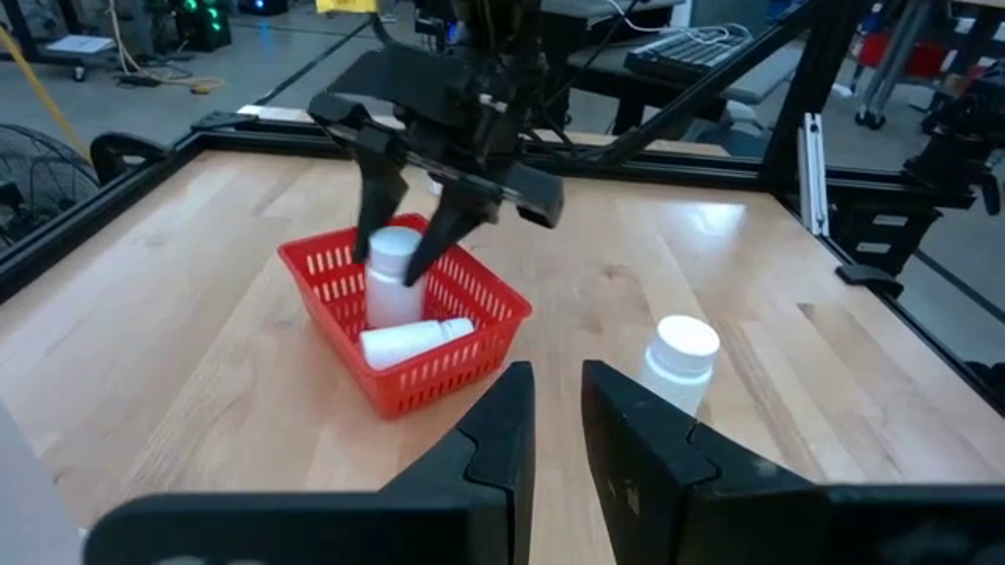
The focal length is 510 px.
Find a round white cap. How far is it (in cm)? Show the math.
Location: (393, 240)
Endpoints: (369, 250), (415, 250)
Size in pixels = 415 − 369 = 46 px
Actual size ≈ 2.9 cm
Distance = focal length × actual size ÷ size in pixels = 510 × 2.9 ÷ 46 = 32.2 cm
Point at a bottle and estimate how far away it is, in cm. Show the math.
Location: (679, 360)
Endpoints: (647, 347), (711, 375)
Size in pixels = √((711 − 647)² + (375 − 347)²) = 70 px
Actual size ≈ 3.9 cm
Distance = focal length × actual size ÷ size in pixels = 510 × 3.9 ÷ 70 = 28.4 cm
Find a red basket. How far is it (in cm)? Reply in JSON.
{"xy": [468, 292], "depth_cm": 37.4}
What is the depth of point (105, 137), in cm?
53.8
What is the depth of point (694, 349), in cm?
28.5
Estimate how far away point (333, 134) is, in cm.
34.4
